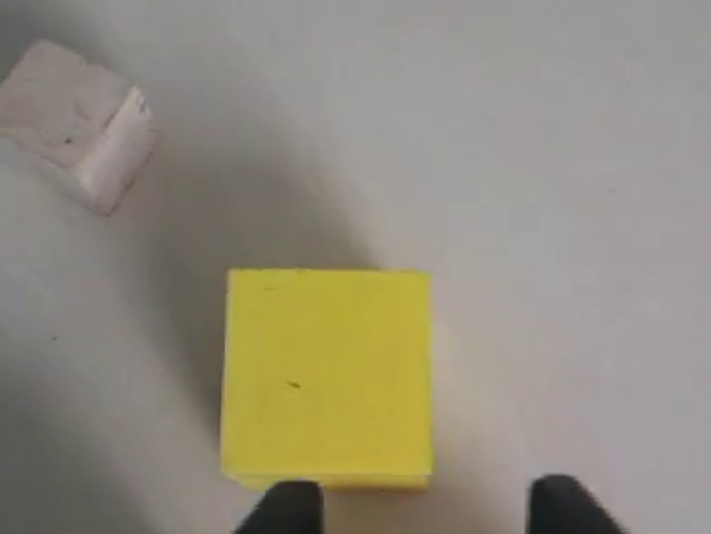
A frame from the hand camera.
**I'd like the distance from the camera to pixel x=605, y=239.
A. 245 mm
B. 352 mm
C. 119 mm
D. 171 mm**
B

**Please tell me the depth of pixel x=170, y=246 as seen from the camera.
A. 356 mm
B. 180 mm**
A

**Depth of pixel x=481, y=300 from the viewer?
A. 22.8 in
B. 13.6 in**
B

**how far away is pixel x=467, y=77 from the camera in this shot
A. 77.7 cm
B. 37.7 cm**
B

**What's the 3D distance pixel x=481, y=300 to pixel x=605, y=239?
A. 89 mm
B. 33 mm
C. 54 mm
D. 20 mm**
C

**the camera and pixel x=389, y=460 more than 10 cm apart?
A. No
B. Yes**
B

